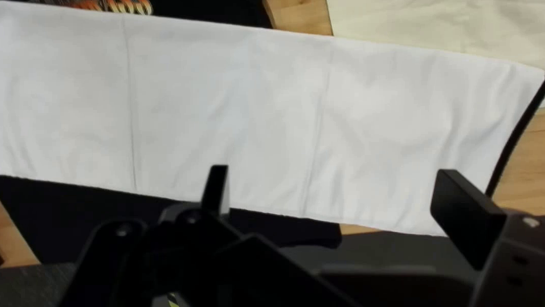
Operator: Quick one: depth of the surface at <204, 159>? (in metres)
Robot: 0.60
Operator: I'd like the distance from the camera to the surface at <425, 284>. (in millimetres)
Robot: 92
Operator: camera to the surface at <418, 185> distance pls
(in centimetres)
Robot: 59
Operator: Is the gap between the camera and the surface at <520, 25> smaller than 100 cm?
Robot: yes
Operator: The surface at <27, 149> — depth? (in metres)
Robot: 0.61
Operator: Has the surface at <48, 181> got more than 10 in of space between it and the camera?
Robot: yes
